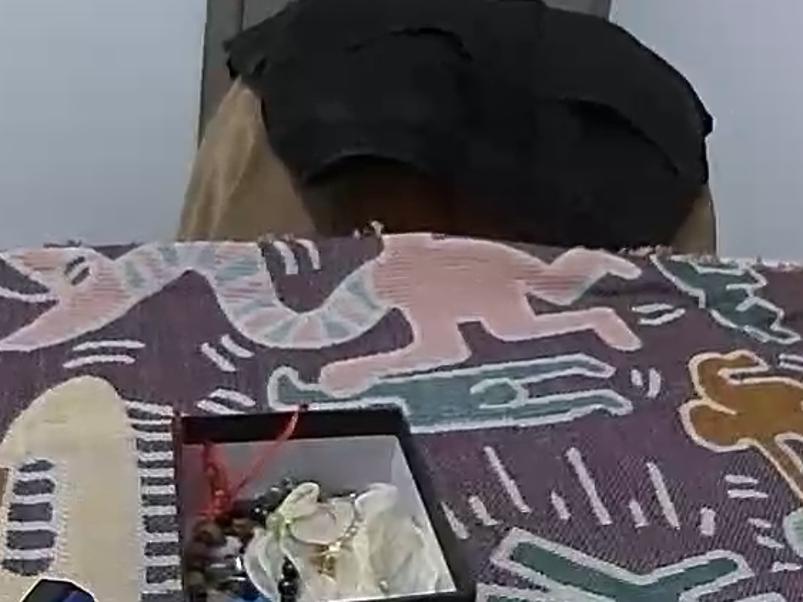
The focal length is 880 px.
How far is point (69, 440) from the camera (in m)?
0.42
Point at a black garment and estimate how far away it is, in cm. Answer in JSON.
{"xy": [541, 113], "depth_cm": 82.7}
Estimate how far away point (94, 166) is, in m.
1.70
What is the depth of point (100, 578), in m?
0.34
